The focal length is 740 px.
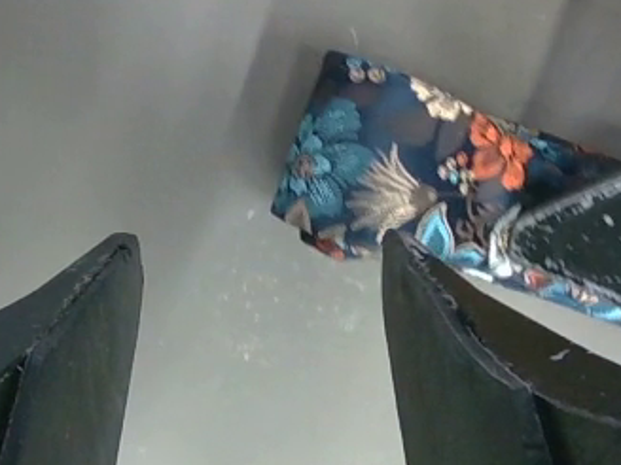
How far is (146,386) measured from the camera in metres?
0.193

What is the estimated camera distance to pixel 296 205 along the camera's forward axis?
0.568 ft

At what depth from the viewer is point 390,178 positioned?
0.172m

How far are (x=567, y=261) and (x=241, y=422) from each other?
0.313ft

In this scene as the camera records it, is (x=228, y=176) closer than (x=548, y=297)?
Yes

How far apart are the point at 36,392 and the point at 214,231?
0.107 m

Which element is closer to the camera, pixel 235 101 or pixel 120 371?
pixel 120 371

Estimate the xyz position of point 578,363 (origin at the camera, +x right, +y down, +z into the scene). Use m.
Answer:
(0.030, 0.014, 0.087)

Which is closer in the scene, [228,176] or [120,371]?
[120,371]

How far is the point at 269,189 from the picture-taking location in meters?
0.191

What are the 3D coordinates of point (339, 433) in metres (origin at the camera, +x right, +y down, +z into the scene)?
(0.008, 0.057, 0.220)

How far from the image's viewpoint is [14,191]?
0.548 feet

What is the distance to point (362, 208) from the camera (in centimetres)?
17.1

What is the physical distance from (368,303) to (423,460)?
0.096 meters

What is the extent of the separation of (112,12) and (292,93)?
49 millimetres

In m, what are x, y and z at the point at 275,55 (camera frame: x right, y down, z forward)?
(-0.009, -0.044, 0.181)

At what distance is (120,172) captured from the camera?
0.574 feet

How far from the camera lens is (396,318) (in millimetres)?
135

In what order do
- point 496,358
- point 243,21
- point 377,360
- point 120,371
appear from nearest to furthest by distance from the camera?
point 496,358, point 120,371, point 243,21, point 377,360

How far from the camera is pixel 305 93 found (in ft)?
0.613

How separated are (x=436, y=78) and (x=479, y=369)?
0.422ft

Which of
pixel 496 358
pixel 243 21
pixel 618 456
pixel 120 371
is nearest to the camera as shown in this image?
pixel 618 456
